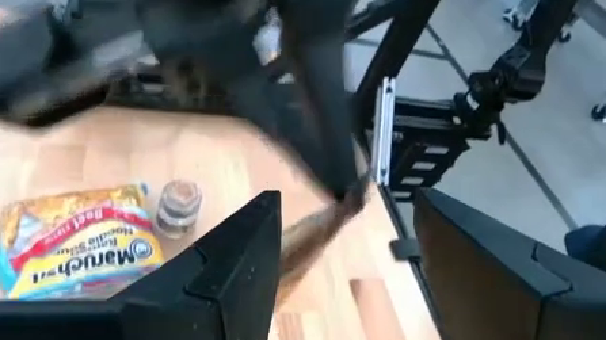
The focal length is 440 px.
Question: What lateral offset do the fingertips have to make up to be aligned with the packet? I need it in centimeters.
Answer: Left by 20.5 centimetres.

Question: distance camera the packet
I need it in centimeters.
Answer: 37.7 centimetres.

